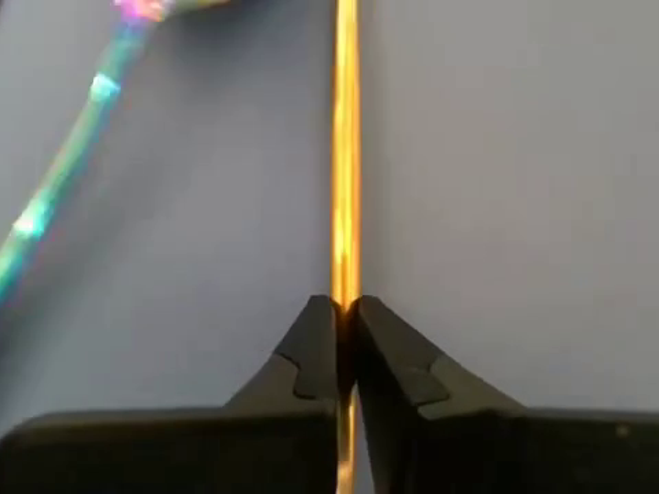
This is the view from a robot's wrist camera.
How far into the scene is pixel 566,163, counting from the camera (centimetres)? 12.5 cm from the camera.
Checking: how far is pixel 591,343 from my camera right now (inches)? Close to 4.6 in.
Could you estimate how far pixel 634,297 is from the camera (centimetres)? About 11.9 cm.
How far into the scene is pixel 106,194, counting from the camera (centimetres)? About 12.5 cm.
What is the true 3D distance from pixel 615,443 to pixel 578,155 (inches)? Straight line: 4.3 in.
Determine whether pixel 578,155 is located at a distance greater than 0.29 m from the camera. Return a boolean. false
